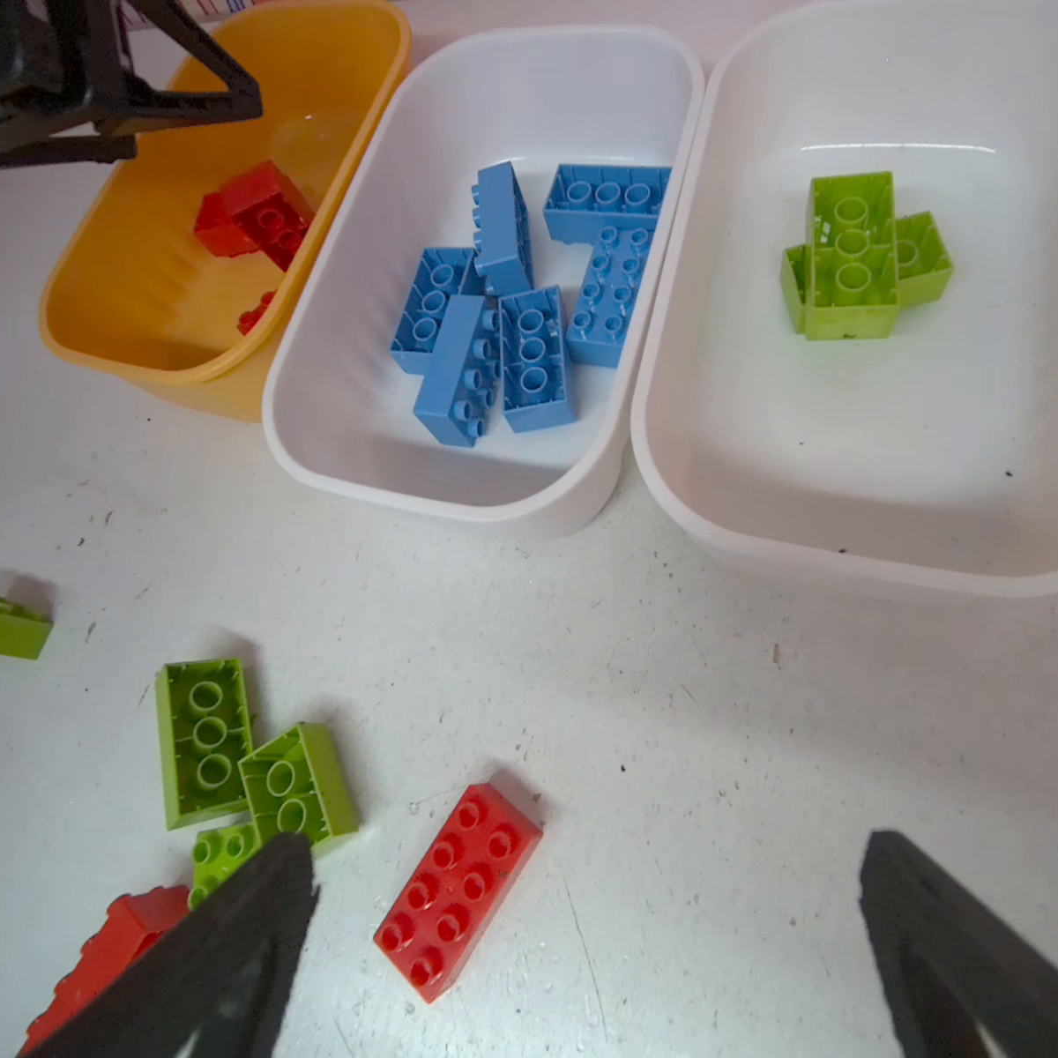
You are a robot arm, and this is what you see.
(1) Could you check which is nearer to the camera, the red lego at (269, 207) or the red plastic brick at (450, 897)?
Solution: the red plastic brick
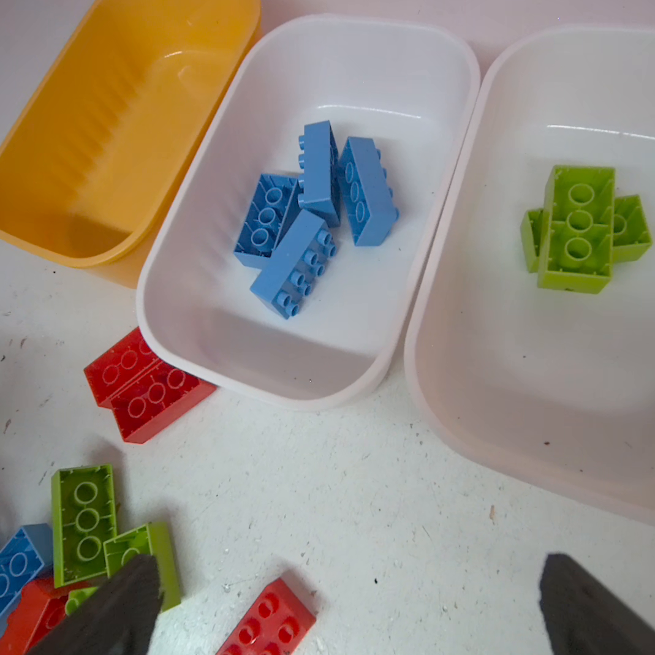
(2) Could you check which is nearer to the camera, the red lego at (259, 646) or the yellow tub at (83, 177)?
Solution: the red lego
